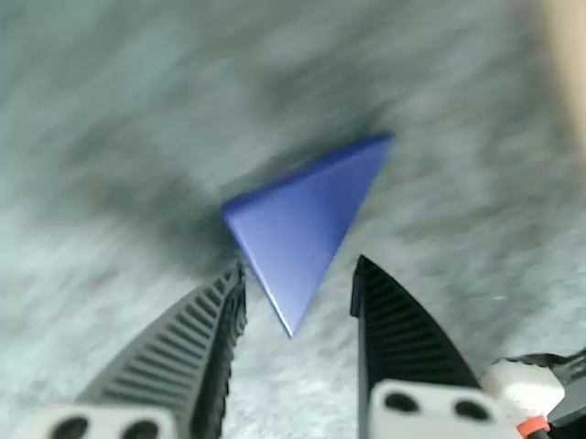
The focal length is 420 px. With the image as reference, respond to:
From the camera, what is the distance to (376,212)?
13.6cm

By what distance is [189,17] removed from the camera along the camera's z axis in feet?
0.29

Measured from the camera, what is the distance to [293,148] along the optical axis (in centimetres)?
11.4

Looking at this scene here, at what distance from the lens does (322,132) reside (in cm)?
11.2

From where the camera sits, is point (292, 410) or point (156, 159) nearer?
point (156, 159)

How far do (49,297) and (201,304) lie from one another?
58 millimetres

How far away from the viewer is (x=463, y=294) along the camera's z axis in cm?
18.4

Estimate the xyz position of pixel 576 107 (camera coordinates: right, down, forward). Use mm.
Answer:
(87, -32, 124)

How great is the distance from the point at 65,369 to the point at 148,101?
0.12 metres

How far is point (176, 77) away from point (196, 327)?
0.191ft

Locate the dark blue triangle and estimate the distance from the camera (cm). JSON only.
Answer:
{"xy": [307, 214], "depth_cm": 11.6}

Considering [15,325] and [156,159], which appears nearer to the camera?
[156,159]

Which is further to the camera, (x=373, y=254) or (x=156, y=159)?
(x=373, y=254)

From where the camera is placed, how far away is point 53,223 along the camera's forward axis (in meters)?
0.11

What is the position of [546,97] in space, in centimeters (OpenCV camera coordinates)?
(7.5, -3.4, 11.9)

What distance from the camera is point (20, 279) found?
12.3cm

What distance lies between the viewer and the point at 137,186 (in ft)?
0.37
